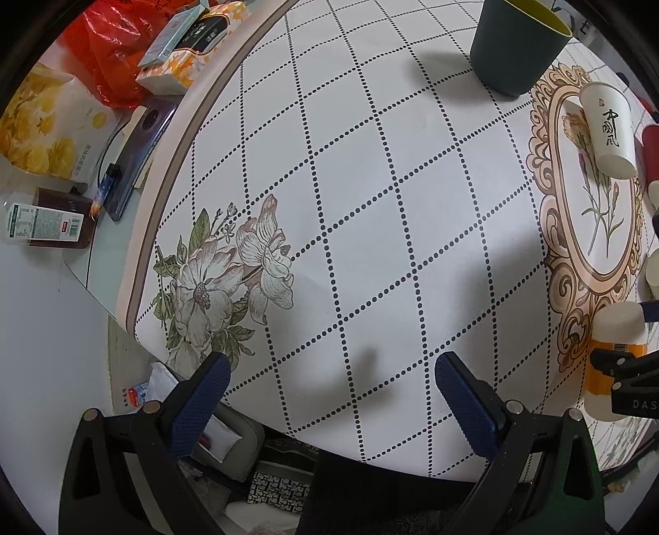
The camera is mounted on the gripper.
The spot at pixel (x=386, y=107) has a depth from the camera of 169 millimeters.
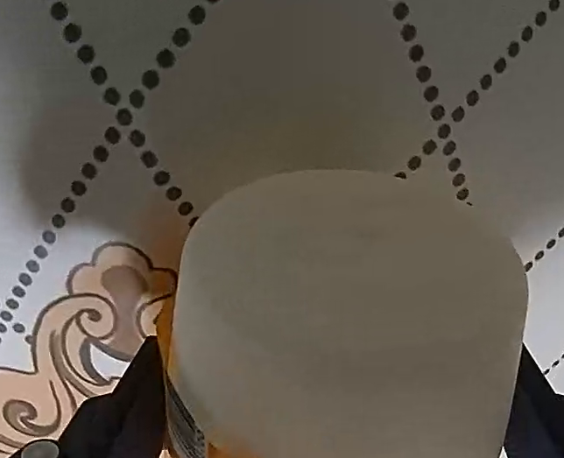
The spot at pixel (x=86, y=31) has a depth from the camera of 87 millimeters.
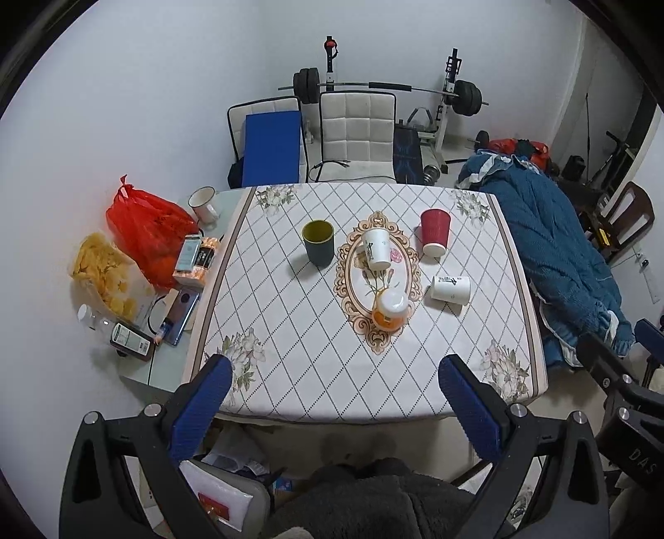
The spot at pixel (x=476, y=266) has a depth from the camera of 633 millimeters.
